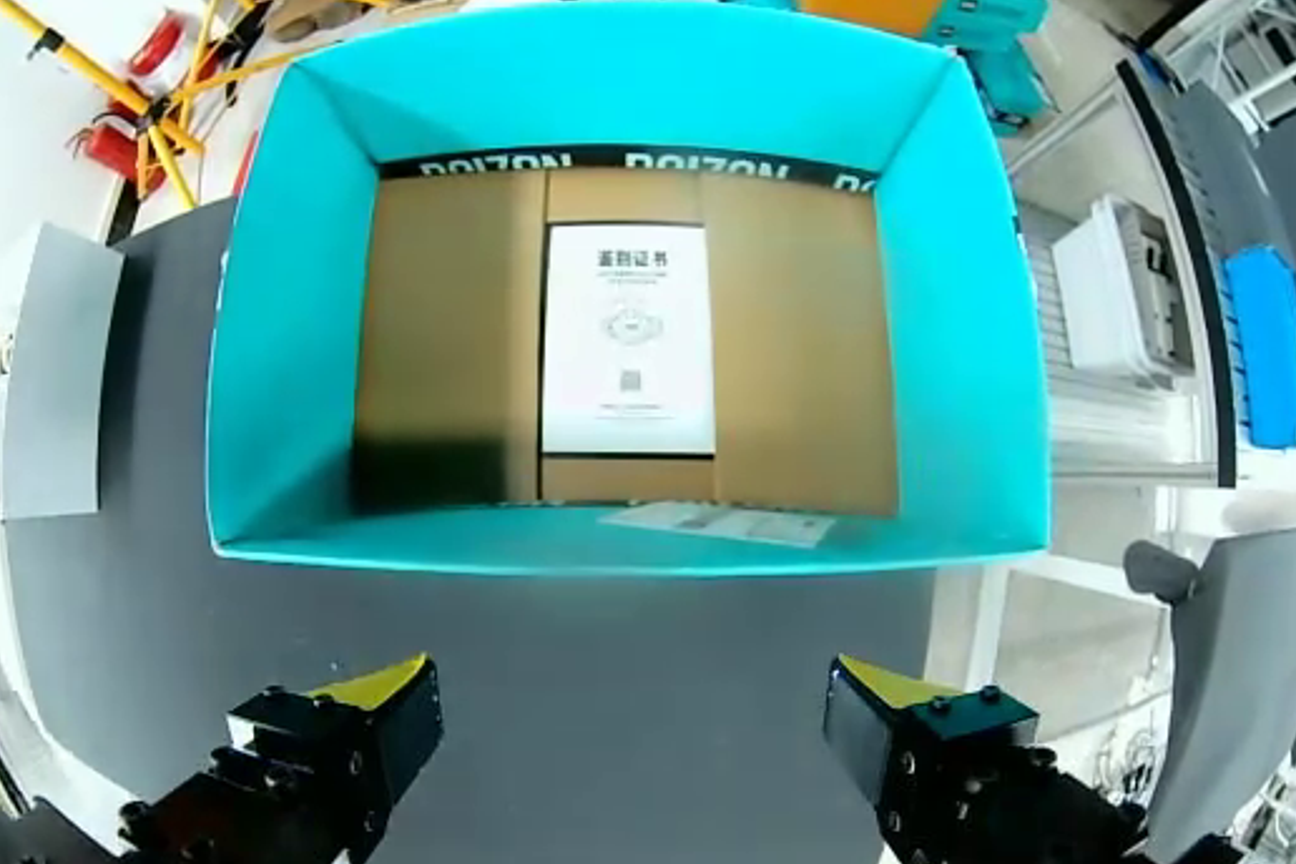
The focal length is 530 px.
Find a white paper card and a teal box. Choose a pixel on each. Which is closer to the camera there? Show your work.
White paper card: at (626, 370), depth ~ 34.5 cm
Teal box: at (360, 114), depth ~ 25.2 cm
Comparison: 25.2 < 34.5
Answer: teal box
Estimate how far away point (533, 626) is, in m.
0.35
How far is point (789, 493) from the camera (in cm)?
34.5
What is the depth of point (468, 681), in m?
0.35
